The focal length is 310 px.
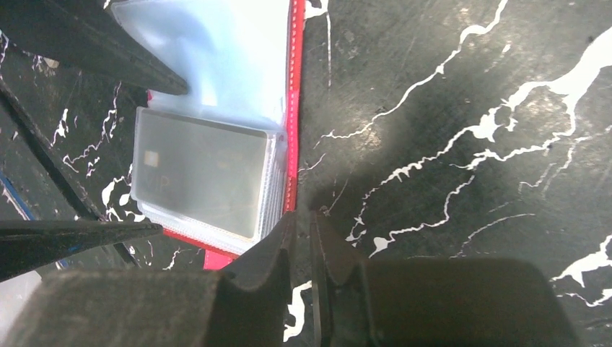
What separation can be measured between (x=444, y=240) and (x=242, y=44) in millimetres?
130

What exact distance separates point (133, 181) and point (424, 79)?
0.173 meters

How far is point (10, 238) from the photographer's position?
0.329 feet

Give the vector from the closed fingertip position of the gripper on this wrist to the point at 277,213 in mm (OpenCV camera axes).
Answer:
(-13, 0, 13)

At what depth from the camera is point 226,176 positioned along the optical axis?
16.0 centimetres

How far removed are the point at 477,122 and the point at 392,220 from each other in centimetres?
5.6

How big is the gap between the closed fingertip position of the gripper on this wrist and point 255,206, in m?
0.025

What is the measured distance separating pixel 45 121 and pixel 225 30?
201 millimetres

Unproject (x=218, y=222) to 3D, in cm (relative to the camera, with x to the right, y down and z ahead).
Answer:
(-4.7, 2.4, 16.8)

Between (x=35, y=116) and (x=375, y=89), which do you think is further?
(x=35, y=116)

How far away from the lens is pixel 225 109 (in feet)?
0.523

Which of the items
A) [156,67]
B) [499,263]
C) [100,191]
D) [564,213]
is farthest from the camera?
[100,191]

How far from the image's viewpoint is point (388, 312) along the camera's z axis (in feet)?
0.140

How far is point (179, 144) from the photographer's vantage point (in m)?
0.170

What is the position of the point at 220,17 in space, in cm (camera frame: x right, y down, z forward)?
(-4.1, -7.5, 14.7)

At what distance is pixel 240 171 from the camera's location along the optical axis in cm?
15.6

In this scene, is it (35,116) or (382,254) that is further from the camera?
(35,116)

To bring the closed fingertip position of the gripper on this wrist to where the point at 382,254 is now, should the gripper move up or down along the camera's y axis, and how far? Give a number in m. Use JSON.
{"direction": "down", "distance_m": 0.019}

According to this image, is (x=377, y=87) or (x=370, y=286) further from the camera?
(x=377, y=87)

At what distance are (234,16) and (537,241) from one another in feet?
0.533

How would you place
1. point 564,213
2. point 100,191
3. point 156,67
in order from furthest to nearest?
point 100,191, point 156,67, point 564,213

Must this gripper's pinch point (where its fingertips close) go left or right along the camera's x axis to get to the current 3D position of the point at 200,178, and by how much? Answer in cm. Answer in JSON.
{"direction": "left", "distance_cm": 5.5}

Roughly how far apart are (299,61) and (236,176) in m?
0.063

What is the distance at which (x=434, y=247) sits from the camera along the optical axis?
0.468 ft

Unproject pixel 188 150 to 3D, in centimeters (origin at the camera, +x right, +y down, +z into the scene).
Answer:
(-6.3, -1.4, 16.8)

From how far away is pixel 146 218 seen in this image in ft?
0.741

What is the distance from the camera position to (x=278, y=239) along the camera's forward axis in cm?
10.6
